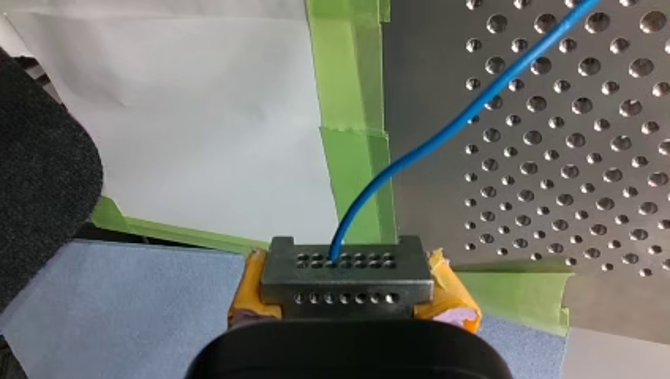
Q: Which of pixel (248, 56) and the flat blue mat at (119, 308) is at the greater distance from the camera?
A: The flat blue mat at (119, 308)
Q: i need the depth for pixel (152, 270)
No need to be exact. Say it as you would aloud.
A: Forty-nine centimetres
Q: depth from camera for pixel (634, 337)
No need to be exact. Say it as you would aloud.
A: Thirty-three centimetres
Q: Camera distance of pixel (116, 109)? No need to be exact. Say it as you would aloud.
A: Thirty-seven centimetres
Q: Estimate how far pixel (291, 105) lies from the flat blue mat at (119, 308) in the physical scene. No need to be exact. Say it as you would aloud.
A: Thirty-six centimetres
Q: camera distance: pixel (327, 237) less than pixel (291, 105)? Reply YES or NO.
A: NO
